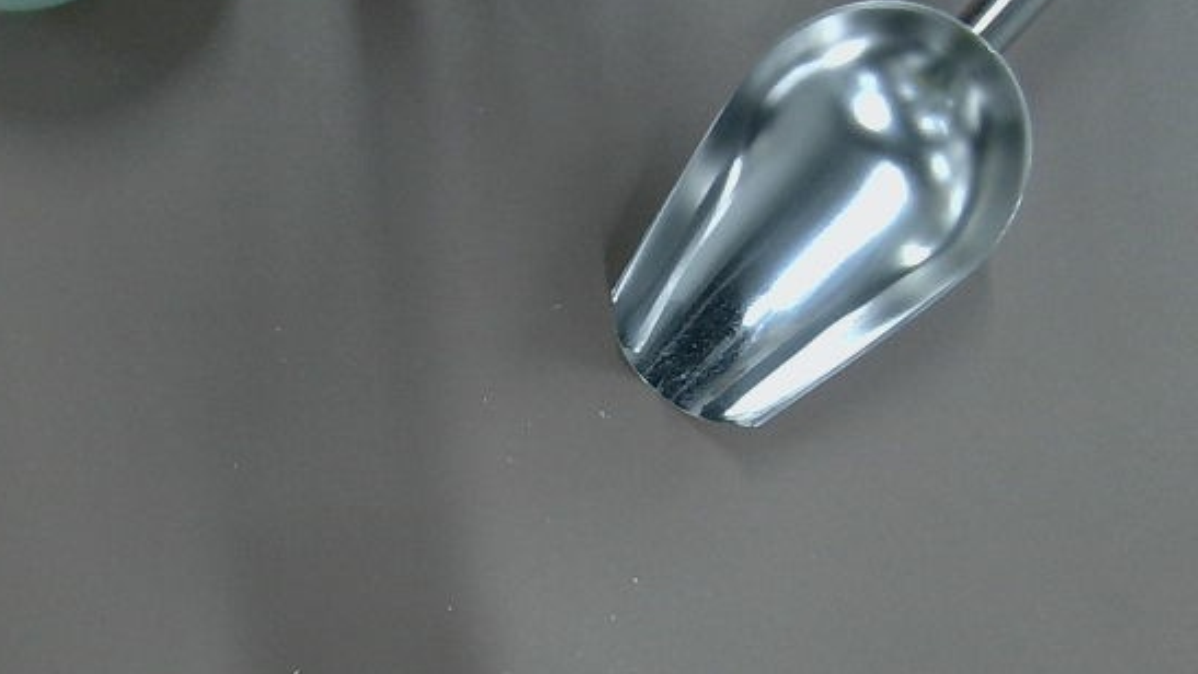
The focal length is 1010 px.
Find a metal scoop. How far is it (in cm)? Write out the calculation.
Position in the image: (855, 180)
Edge pixels: (747, 79), (990, 247)
Span in the image = sqrt((990 - 747)**2 + (247 - 79)**2) = 295 px
True span ~ 9.9 cm
Depth = focal length * true span / span in the image = 1010 * 9.9 / 295 = 33.9 cm
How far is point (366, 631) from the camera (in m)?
0.386
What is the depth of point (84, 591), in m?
0.394
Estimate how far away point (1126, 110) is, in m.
0.359
